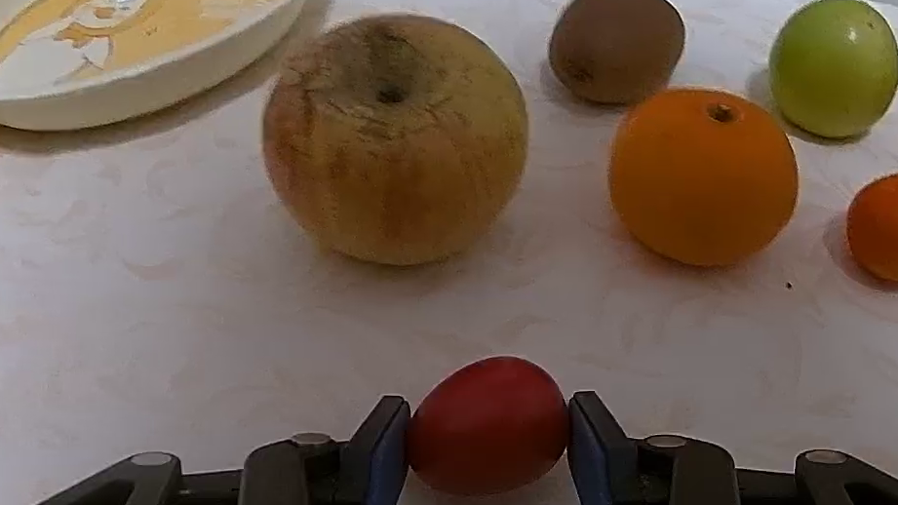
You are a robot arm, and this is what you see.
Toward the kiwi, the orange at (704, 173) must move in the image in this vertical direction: up.
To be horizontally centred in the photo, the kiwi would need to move left.
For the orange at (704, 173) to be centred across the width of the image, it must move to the left.
